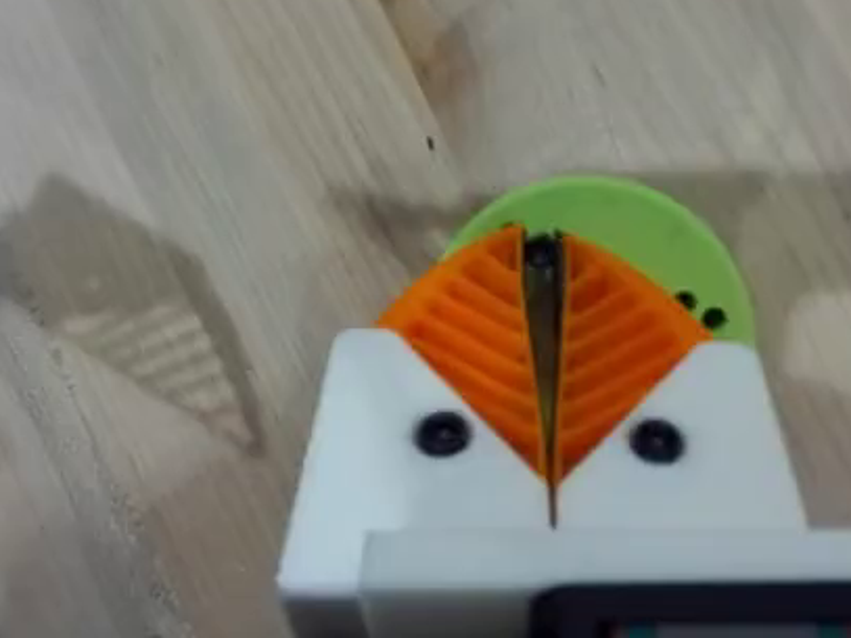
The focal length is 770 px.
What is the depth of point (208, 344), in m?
0.229
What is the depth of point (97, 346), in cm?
23.2
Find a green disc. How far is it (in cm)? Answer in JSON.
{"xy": [665, 243], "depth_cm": 19.8}
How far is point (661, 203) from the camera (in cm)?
19.8
